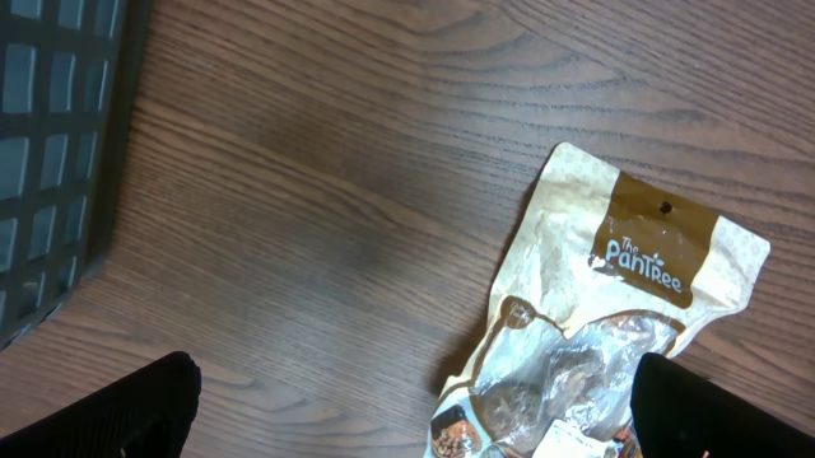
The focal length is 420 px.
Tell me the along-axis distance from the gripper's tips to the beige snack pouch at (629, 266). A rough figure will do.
0.14 m
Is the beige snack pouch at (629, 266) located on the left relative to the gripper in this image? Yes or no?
no
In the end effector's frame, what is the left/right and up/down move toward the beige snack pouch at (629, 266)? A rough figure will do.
0.13 m right, 0.05 m down
